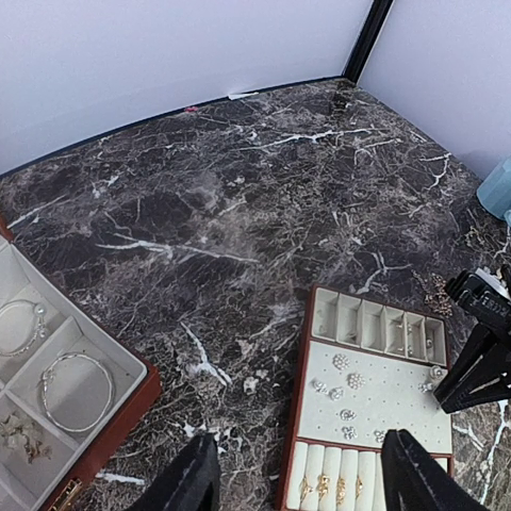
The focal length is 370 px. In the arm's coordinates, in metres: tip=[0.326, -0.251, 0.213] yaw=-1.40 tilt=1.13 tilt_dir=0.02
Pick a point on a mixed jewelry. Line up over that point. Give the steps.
Mixed jewelry: at (21, 348)
Spot straight below the gripper: (226, 486)
Gap right in the image ≈ -0.189 m
Gap up in the image ≈ 0.081 m
Image right, in the arm's axes = (cos(yaw), sin(yaw)) = (cos(-1.40), sin(-1.40)) = (0.170, -0.985)
Image up, in the arm's axes = (-sin(yaw), cos(yaw)) = (0.985, 0.170)
Move = gap right * image right + gap up * image up = -0.189 * (0.170, -0.985) + 0.081 * (0.985, 0.170) = (0.048, 0.200) m
Target = tip + move = (0.326, -0.251) + (0.048, 0.200) = (0.374, -0.051) m
Length of the move = sqrt(0.048^2 + 0.200^2) = 0.206 m
Lined up before the move (within 0.02 m)? 0.206 >= 0.02, so no
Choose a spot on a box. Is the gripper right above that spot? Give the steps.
Box: at (374, 359)
Spot straight below the gripper: (226, 486)
Gap right in the image ≈ 0.125 m
Gap up in the image ≈ 0.114 m
Image right, in the arm's axes = (cos(yaw), sin(yaw)) = (cos(-1.40), sin(-1.40)) = (0.170, -0.985)
Image up, in the arm's axes = (-sin(yaw), cos(yaw)) = (0.985, 0.170)
Move = gap right * image right + gap up * image up = 0.125 * (0.170, -0.985) + 0.114 * (0.985, 0.170) = (0.134, -0.104) m
Target = tip + move = (0.326, -0.251) + (0.134, -0.104) = (0.460, -0.355) m
Length of the move = sqrt(0.134^2 + (-0.104)^2) = 0.170 m
Lined up (within 0.02 m)? 0.170 >= 0.02, so no
